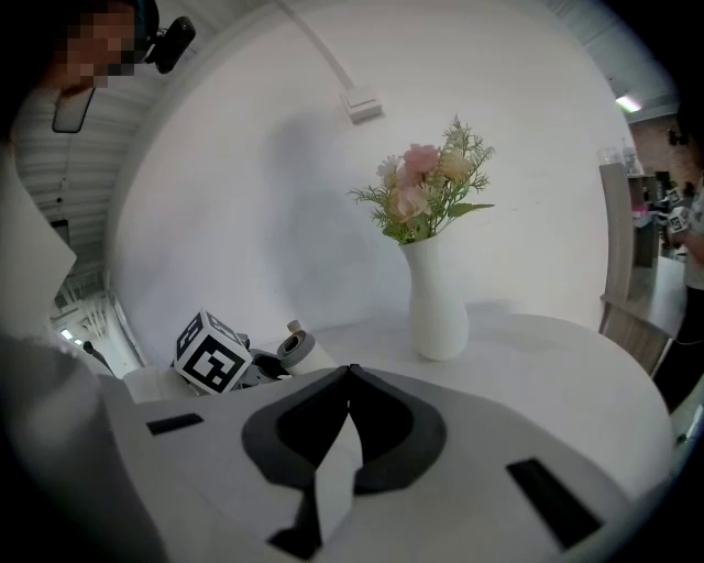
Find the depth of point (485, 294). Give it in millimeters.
about 394 millimeters
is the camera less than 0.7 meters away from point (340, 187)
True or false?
true
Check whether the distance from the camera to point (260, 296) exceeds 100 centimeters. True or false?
false
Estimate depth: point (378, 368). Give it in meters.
about 0.284 meters
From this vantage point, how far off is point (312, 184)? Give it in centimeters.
about 40.3 centimeters
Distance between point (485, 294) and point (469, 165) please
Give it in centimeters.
about 40.0 centimeters
